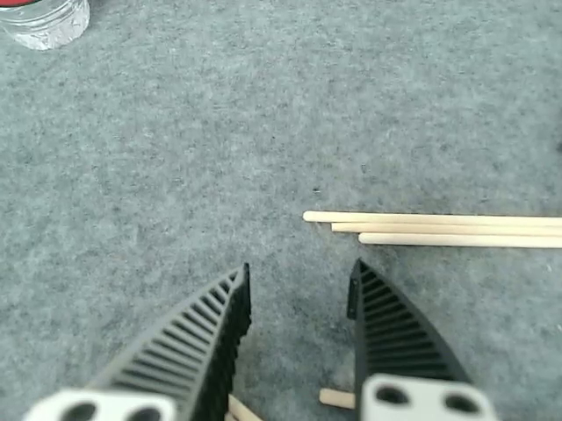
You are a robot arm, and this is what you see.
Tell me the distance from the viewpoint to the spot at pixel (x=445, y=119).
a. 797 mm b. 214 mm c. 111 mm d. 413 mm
b.
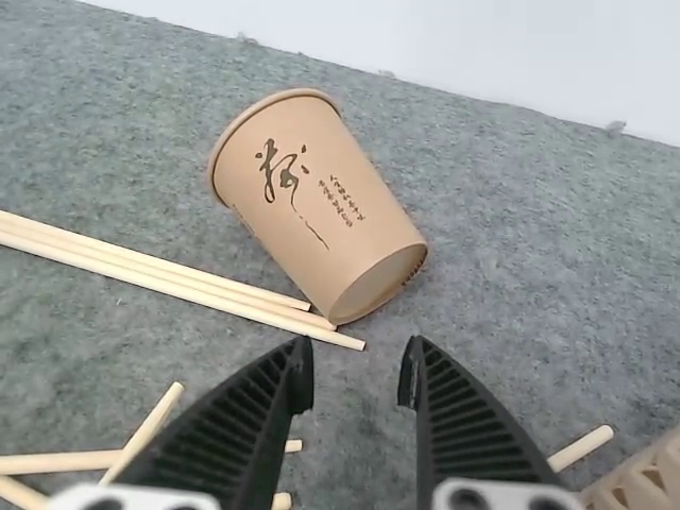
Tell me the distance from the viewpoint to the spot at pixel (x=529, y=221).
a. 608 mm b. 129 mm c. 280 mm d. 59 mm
c.
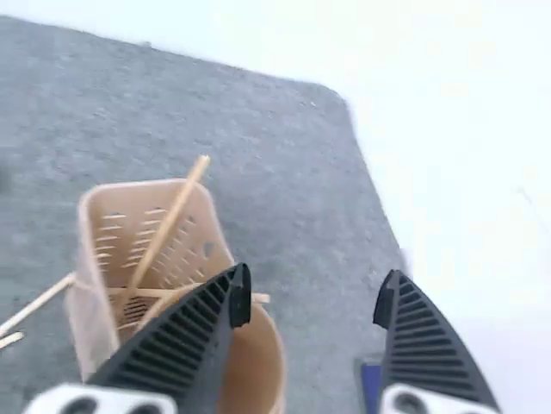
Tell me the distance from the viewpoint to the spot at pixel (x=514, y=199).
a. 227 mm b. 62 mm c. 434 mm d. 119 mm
c.
